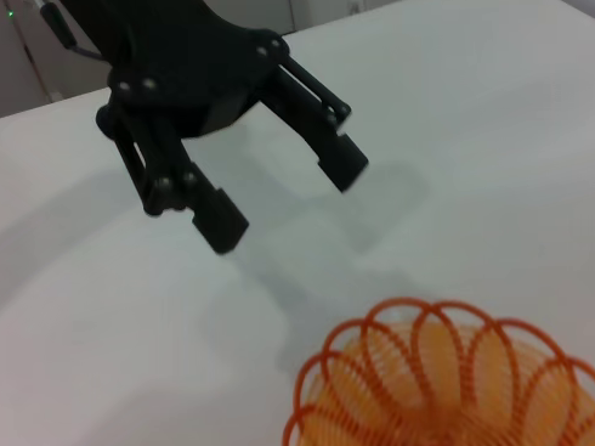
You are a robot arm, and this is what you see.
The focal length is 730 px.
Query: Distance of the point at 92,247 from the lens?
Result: 0.510 m
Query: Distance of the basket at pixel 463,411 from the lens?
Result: 0.339 m
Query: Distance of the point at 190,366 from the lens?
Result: 0.418 m
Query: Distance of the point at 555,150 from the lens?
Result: 0.528 m
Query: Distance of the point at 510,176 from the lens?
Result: 0.511 m
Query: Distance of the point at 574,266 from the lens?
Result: 0.439 m
